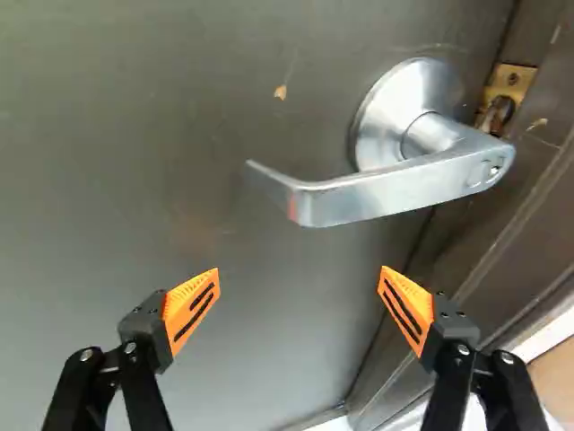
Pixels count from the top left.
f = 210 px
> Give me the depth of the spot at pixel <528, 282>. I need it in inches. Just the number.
6.4
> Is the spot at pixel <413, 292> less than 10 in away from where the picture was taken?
yes
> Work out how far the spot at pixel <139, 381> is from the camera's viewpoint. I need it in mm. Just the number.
91
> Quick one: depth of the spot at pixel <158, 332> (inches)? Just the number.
4.4
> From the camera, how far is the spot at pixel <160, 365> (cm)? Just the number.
11.5
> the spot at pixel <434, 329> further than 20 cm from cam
no
